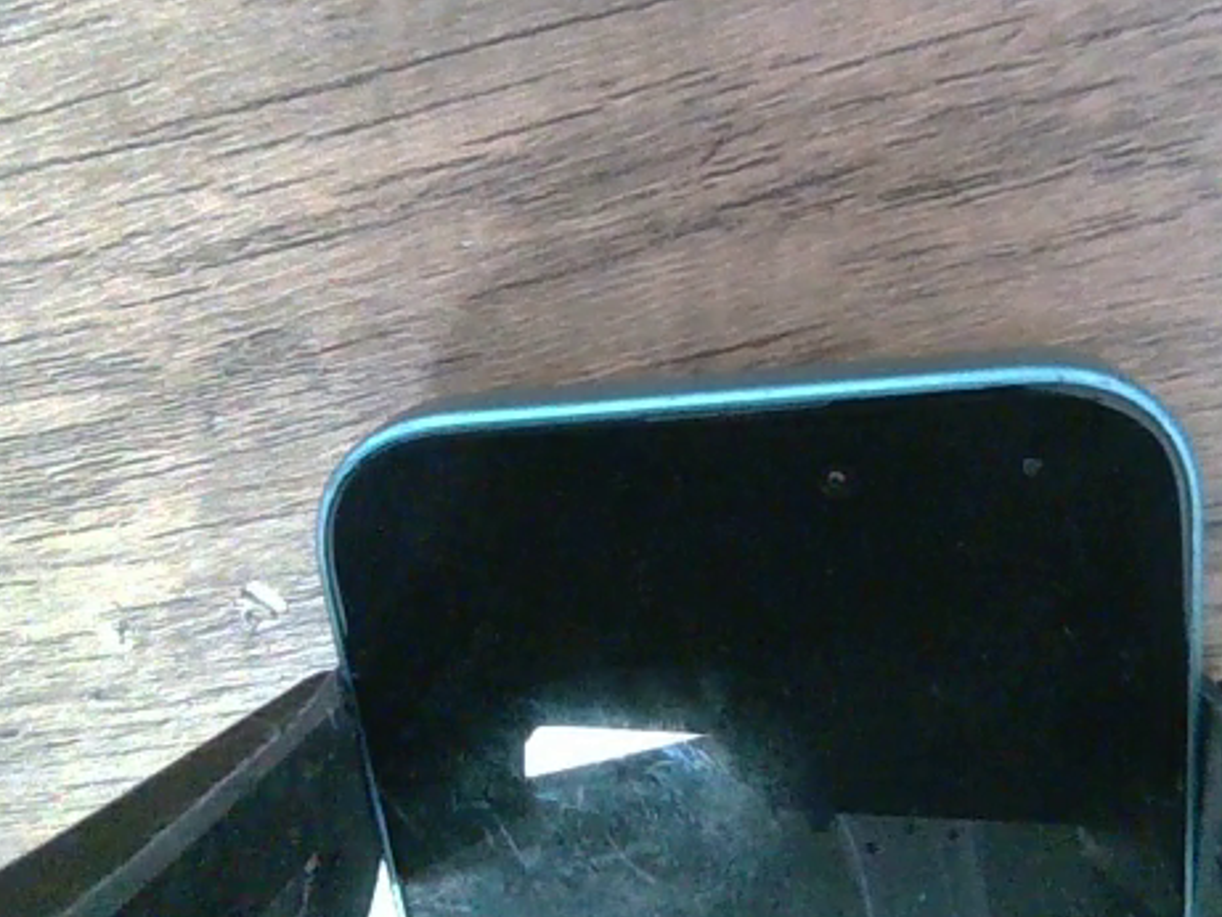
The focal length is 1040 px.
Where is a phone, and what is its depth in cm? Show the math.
Position in the image: (764, 687)
Opposite edges: (351, 683), (1194, 683)
Span in pixels = 1194 − 351 = 843 px
Real span ≈ 7.0 cm
Distance from the camera = focal length × real span ÷ span in pixels = 1040 × 7.0 ÷ 843 = 8.6 cm
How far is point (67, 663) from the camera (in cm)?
10.5
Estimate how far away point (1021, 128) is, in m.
0.09
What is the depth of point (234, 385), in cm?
9.7
